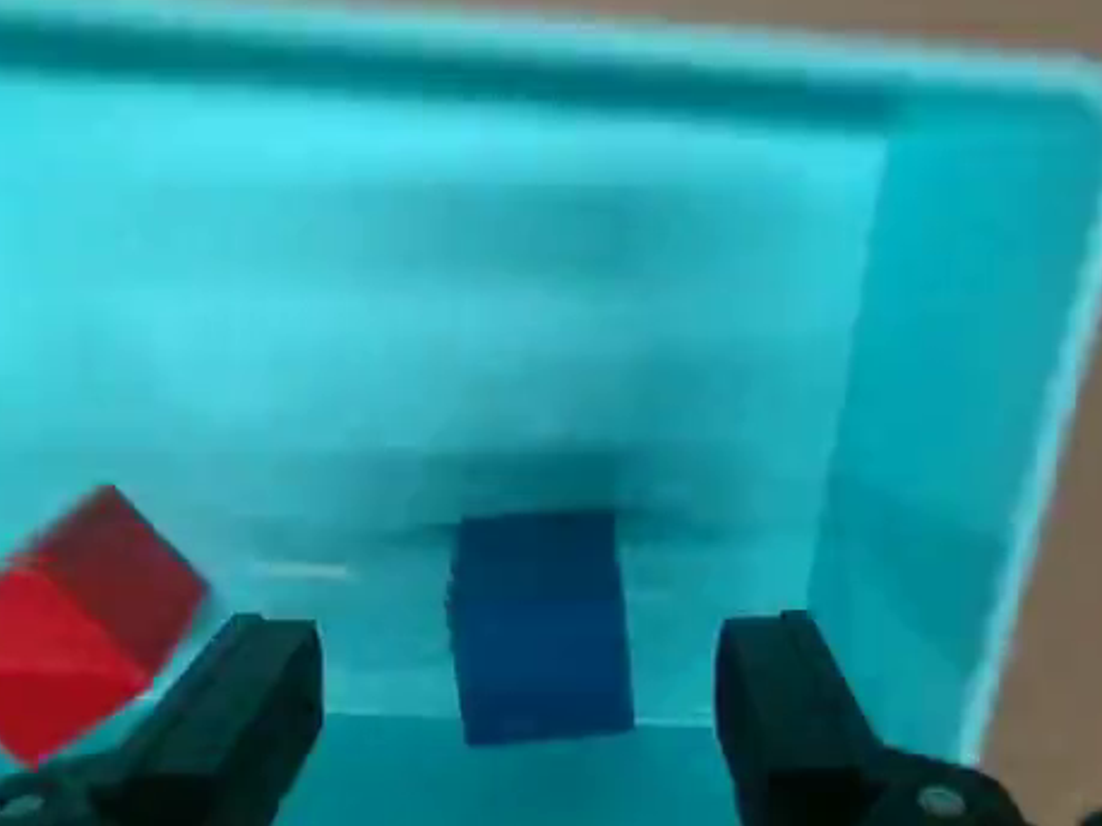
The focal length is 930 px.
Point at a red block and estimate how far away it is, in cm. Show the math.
Position in the image: (73, 630)
Edges: (7, 565), (123, 702)
Span in pixels = sqrt((123 - 7)**2 + (702 - 565)**2) = 180 px
Real span ~ 4.9 cm
Distance from the camera = focal length * real span / span in pixels = 930 * 4.9 / 180 = 25.3 cm
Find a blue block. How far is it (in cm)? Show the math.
Position in the image: (536, 594)
Edges: (528, 517), (548, 737)
Span in pixels = sqrt((548 - 528)**2 + (737 - 517)**2) = 221 px
Real span ~ 6.5 cm
Distance from the camera = focal length * real span / span in pixels = 930 * 6.5 / 221 = 27.4 cm
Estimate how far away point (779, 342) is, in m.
0.285
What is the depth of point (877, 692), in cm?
25.7
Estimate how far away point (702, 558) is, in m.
0.306
